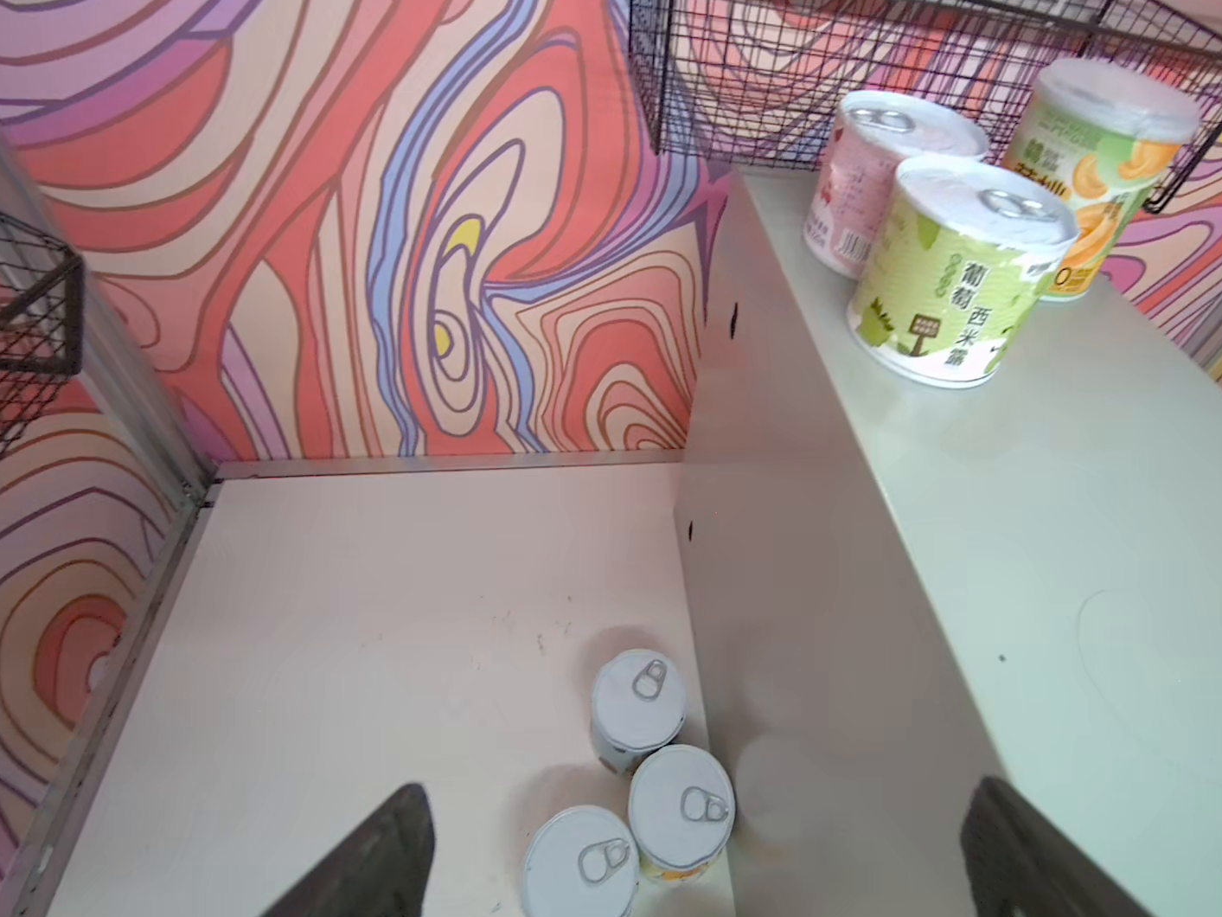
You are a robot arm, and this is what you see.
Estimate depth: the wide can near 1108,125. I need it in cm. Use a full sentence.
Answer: Relative to the camera, the wide can near 1108,125 sits at a depth of 26.6 centimeters.
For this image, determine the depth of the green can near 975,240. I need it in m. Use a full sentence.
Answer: In this image, the depth of the green can near 975,240 is roughly 0.217 meters.
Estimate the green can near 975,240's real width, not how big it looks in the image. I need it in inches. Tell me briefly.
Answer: Measured across, the green can near 975,240 comes to 2.6 inches.
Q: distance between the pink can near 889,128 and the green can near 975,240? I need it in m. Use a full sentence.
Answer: The Euclidean distance from the pink can near 889,128 to the green can near 975,240 measures 0.099 meters.
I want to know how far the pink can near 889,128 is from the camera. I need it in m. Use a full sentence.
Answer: Seen from the camera, the pink can near 889,128 lies at a depth of 0.280 meters.
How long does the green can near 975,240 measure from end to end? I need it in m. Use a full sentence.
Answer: In the real world, the longest dimension of the green can near 975,240 is about 0.094 meters.
